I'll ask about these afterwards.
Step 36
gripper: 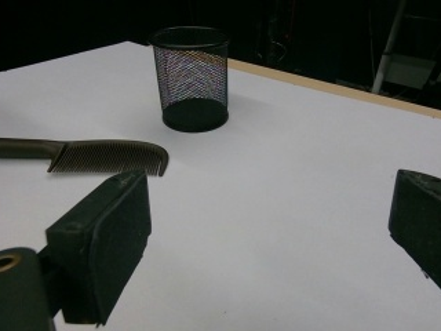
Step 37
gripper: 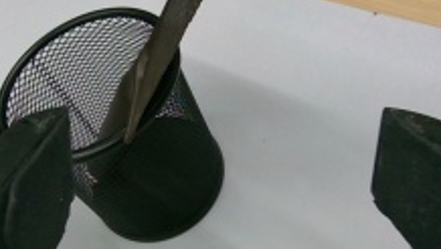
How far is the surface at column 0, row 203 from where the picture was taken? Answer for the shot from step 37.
2.5 inches
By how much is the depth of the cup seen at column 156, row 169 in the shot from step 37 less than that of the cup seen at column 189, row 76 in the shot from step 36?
4.5 inches
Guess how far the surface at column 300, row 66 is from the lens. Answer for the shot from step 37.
11.5 inches
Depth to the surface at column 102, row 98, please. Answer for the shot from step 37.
10.0 inches
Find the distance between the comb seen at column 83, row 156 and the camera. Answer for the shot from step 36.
12.0 inches
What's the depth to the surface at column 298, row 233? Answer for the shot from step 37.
9.1 inches
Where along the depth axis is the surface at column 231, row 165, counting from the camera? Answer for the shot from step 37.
10.4 inches
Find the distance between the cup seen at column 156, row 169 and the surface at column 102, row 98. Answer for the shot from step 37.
3.0 inches
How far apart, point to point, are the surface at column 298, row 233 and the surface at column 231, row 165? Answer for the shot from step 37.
2.2 inches
